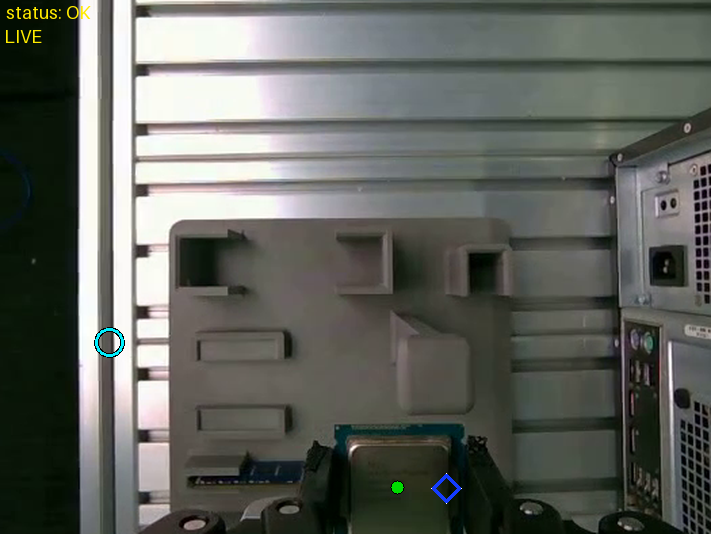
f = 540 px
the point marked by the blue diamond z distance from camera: 15 centimetres
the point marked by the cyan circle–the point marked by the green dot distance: 27 centimetres
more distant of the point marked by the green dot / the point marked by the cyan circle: the point marked by the cyan circle
